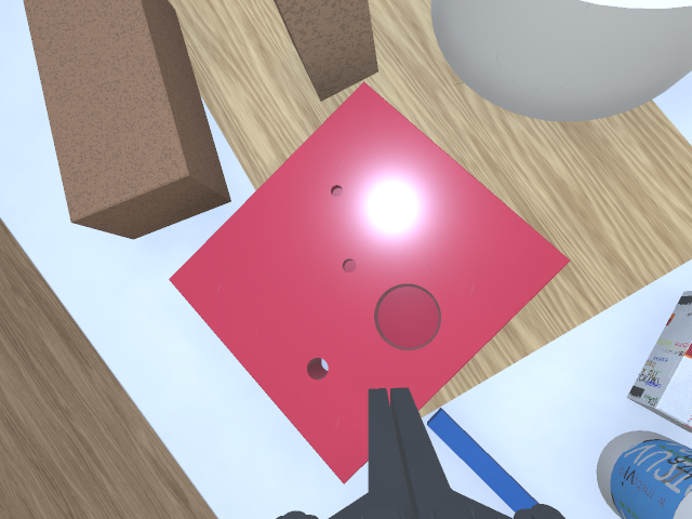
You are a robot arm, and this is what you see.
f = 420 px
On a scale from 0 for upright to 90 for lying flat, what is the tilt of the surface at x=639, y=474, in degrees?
About 0°

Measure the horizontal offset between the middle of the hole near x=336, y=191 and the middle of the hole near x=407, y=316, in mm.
About 71 mm

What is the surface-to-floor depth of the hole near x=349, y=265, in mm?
About 6 mm

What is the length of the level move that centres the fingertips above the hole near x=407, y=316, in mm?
About 26 mm

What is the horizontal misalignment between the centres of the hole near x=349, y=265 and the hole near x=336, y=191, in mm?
About 39 mm

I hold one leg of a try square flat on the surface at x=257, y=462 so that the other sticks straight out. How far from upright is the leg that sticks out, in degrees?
About 0°

